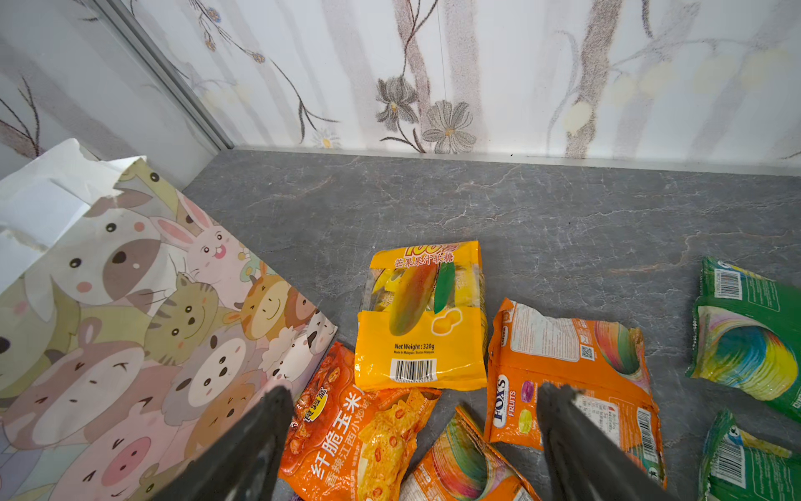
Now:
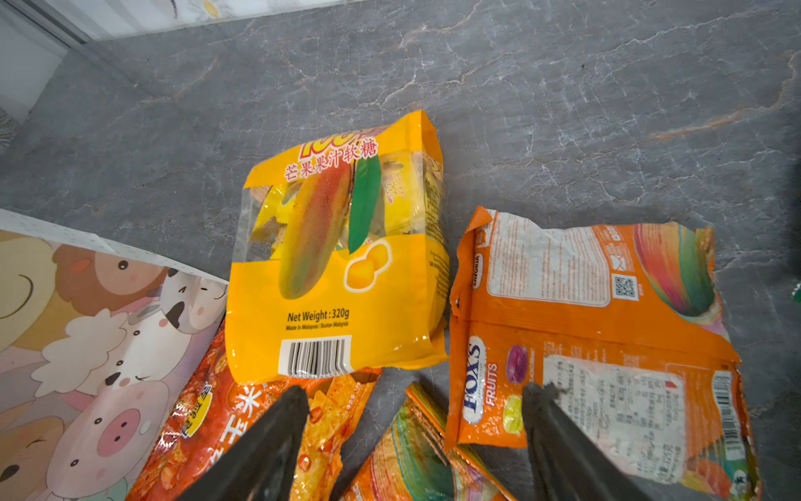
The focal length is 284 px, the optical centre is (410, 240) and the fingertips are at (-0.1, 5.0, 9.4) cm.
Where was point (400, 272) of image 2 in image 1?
[466, 327]
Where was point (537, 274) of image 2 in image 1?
[539, 340]
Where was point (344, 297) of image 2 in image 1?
[431, 337]
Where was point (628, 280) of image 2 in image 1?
[589, 349]
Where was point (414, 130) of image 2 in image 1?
[474, 251]
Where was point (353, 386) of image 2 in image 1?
[423, 400]
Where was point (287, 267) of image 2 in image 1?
[395, 317]
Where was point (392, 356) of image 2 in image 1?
[463, 371]
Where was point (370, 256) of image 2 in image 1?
[448, 316]
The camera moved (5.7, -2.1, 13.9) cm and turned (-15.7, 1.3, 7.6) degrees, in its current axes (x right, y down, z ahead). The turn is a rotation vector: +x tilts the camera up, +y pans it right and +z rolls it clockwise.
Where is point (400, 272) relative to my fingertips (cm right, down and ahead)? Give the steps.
Match in image 1: (466, 327)
Lens distortion: small
Corrected for the turn = (466, 327) rotated by (15.7, -1.3, -7.6) degrees = (463, 239)
Shift in x = 463 - 400 = 63 px
Pixels from centre = 463 - 410 = 53 px
Depth = (focal length * move right - pixels from centre * move ahead) / shift = (284 * 5.7 - 53 * 13.9) / 63 = (1618.8 - 736.7) / 63 = 882.1 / 63 = 14.0 cm
Right of the camera = (x - centre x) * depth / focal length = (400 - 410) * 14.0 / 284 = -0.5 cm
Down from the camera = (y - centre y) * depth / focal length = (272 - 240) * 14.0 / 284 = 1.6 cm
Offset = (right, down, depth) - fingertips = (-0.5, 1.6, 14.0) - (-0.1, 5.0, 9.4) = (-0.4, -3.4, 4.6) cm
Would closing now pinch that exact spot? no
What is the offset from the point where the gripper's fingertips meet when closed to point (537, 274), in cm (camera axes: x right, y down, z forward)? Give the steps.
Match in image 1: (539, 340)
Lens distortion: small, but non-square pixels can throw off triangulation
Estimated depth ≈ 16.2 cm
Right of the camera = (x - centre x) * depth / focal length = (537 - 410) * 16.2 / 284 = 7.2 cm
Down from the camera = (y - centre y) * depth / focal length = (274 - 240) * 16.2 / 284 = 1.9 cm
Offset = (right, down, depth) - fingertips = (7.2, 1.9, 16.2) - (-0.1, 5.0, 9.4) = (7.3, -3.1, 6.8) cm
Would closing now pinch that exact spot? no
